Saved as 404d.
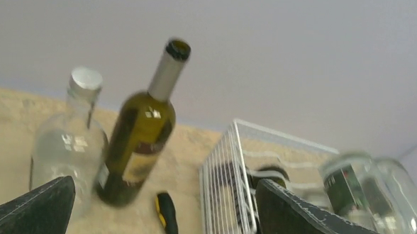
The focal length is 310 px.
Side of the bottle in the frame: left.
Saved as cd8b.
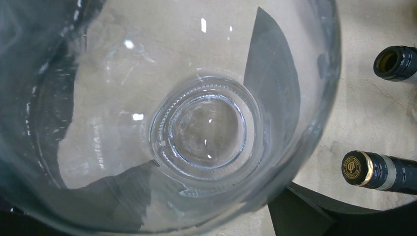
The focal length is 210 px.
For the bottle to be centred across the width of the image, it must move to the left.
